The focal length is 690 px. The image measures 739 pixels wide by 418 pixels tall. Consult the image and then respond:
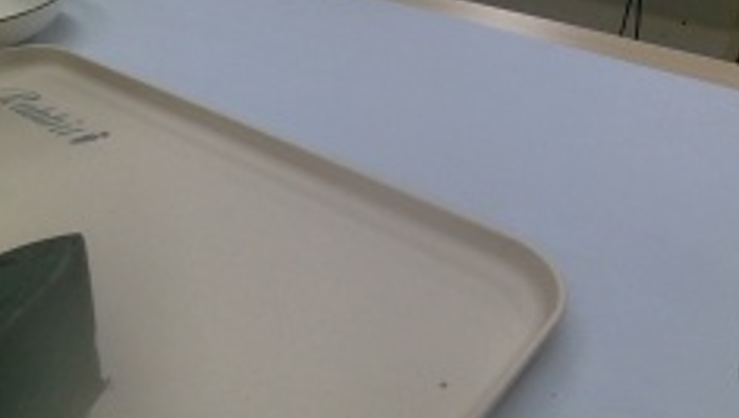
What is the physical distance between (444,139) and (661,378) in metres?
0.17

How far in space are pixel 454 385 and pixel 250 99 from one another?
0.23 m

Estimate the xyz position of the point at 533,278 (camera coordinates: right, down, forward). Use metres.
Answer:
(0.060, 0.026, 0.253)

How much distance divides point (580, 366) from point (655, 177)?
136 millimetres

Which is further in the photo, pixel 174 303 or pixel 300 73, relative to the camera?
pixel 300 73

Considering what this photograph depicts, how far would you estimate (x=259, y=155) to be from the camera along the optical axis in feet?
1.08

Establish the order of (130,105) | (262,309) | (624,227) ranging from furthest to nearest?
1. (130,105)
2. (624,227)
3. (262,309)

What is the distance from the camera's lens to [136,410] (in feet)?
0.68

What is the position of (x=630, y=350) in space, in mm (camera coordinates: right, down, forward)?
(88, 48, 233)

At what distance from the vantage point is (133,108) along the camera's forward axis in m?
0.37

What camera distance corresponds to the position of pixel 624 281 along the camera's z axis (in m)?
0.26

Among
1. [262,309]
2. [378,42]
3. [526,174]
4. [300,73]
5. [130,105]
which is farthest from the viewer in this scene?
[378,42]

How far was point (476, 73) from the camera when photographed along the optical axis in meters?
0.42

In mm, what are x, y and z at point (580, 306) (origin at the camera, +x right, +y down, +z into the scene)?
(77, 36, 250)

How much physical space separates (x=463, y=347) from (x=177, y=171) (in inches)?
6.50

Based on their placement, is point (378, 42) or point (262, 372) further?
point (378, 42)

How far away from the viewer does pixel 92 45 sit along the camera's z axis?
457 mm

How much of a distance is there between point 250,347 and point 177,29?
1.052 ft

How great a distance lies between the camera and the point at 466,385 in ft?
0.71

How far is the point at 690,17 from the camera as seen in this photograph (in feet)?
4.49

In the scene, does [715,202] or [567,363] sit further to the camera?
[715,202]

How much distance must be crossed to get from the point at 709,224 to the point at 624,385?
0.362 ft

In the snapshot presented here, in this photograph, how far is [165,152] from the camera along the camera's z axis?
33.5cm
